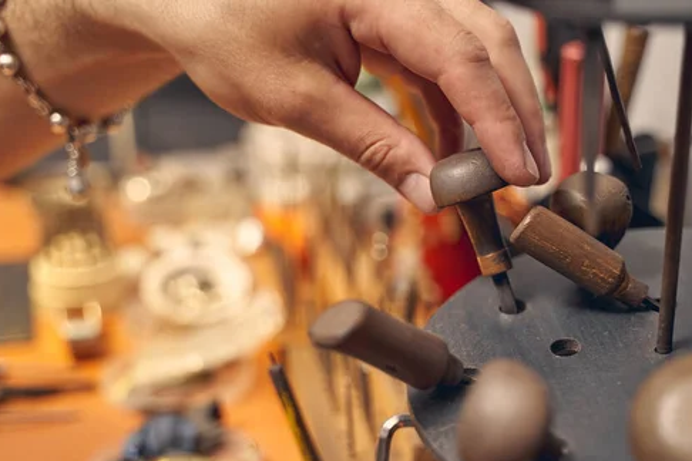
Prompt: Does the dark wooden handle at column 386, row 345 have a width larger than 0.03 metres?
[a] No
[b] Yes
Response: [a] No

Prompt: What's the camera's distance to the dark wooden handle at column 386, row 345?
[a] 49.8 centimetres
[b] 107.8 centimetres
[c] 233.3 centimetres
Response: [a] 49.8 centimetres

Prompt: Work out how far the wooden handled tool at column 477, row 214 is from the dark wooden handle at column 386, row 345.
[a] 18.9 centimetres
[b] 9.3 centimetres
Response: [b] 9.3 centimetres

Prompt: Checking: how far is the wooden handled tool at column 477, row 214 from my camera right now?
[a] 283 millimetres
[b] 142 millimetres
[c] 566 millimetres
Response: [c] 566 millimetres

